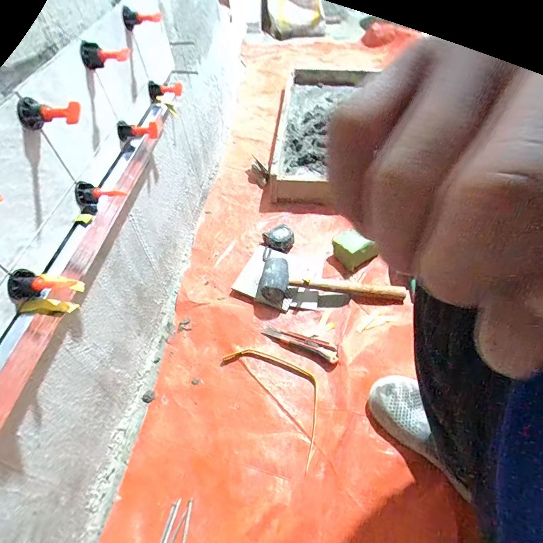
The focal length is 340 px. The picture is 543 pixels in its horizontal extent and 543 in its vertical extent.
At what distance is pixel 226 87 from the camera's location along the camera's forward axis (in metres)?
1.189

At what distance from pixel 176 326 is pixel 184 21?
74.2cm

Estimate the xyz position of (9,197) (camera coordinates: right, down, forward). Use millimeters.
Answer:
(-266, -76, 346)

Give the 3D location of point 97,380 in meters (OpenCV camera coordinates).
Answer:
(-0.282, 0.176, 0.559)

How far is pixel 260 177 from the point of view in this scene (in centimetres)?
106.5

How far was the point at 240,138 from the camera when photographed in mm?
1213

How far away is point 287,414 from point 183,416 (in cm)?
19.5

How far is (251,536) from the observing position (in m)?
0.536

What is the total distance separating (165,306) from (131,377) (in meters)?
0.179

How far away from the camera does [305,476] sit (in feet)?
1.896

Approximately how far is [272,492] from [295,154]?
922mm

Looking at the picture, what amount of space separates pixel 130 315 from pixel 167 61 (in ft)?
1.763

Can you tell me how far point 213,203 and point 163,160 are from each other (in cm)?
27.8

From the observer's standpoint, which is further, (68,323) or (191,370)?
(191,370)

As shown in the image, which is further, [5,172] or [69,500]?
[69,500]

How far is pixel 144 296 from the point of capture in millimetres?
700

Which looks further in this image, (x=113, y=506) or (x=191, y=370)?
(x=191, y=370)

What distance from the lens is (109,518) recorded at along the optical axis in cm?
56.1

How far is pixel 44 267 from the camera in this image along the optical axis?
39.3cm

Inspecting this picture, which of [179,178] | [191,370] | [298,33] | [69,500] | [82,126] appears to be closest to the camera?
[82,126]

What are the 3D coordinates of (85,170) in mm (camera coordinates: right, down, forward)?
(-251, -137, 457)

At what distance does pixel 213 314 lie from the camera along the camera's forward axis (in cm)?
77.2

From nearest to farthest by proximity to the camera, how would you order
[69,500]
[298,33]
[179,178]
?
[69,500] < [179,178] < [298,33]
